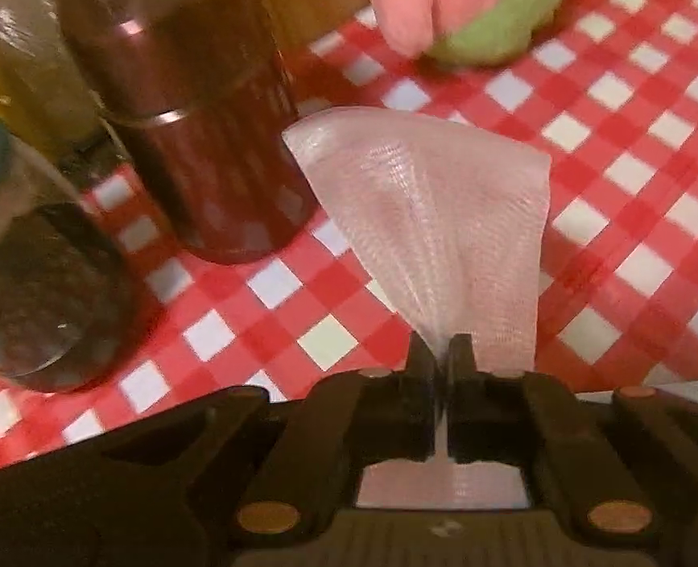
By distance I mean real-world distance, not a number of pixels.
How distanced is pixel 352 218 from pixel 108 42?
174mm

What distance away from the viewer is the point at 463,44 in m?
0.400

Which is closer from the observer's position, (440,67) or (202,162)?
(202,162)

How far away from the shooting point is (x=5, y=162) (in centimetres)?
27.1

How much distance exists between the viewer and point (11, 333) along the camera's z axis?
1.001 ft

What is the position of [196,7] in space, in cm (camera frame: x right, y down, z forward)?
(-7.7, -12.8, 26.1)

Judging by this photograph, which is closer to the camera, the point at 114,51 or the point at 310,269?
the point at 114,51

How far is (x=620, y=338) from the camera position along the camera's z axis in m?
0.321

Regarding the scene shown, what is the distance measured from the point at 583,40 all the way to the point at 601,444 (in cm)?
44.7

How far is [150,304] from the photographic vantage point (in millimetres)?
402

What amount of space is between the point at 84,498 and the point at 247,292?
33.1 cm

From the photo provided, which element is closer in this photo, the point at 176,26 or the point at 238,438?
the point at 238,438

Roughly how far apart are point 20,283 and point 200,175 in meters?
0.122

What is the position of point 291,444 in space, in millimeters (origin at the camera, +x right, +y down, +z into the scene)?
(-8, 22, 79)

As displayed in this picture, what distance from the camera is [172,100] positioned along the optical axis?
28.8 cm

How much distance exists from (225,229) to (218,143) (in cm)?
6.7

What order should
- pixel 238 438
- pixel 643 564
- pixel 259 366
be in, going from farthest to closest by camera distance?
pixel 259 366
pixel 238 438
pixel 643 564

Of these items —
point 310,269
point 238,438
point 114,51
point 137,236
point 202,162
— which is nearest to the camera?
point 238,438

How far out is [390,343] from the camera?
355mm

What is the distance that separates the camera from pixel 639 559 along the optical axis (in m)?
0.050

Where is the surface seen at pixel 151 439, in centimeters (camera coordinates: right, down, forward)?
(-2.8, 2.2, 8.1)

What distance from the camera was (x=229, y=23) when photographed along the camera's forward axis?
0.279 meters

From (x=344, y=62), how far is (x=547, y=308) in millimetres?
268
